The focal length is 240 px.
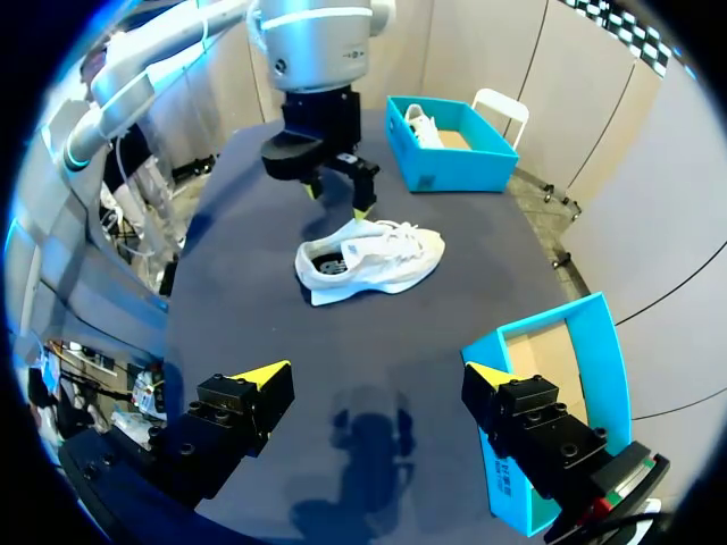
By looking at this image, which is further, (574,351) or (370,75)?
(370,75)

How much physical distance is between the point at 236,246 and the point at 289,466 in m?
0.48

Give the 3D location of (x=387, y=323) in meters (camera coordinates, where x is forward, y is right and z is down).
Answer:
(0.436, 0.017, 0.080)

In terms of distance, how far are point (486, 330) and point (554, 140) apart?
7.001 ft

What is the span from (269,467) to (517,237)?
0.76m

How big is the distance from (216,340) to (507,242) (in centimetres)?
70.6

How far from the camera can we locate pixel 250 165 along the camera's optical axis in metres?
0.64

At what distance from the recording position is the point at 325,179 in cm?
60.6

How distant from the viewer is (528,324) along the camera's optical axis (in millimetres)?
309

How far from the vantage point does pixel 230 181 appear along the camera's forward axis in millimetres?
610

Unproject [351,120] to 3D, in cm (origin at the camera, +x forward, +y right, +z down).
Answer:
(21.8, -3.0, -17.2)

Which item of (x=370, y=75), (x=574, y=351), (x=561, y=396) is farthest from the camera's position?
(x=370, y=75)

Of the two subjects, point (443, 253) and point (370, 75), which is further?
point (370, 75)

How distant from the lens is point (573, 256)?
52.95 inches

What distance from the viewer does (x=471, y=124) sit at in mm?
668

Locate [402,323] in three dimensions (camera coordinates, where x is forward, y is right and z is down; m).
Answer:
(0.437, 0.044, 0.081)

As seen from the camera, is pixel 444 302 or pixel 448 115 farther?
pixel 448 115

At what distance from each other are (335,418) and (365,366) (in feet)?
0.35

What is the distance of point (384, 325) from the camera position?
43.4 centimetres

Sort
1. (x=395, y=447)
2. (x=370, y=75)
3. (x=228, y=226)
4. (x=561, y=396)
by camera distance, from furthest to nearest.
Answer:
(x=370, y=75) > (x=228, y=226) > (x=561, y=396) > (x=395, y=447)

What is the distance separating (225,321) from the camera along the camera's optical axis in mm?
414

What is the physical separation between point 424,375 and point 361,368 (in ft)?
0.36

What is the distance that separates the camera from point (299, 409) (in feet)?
1.16
